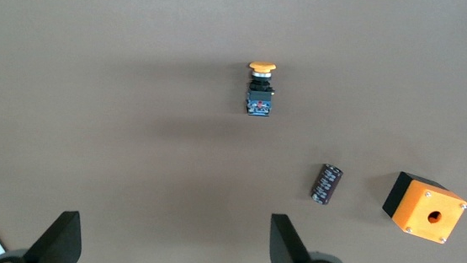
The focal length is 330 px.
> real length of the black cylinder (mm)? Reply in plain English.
Best guess, 65 mm.
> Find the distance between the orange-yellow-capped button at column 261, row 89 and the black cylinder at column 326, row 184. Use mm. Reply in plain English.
They're about 196 mm apart.
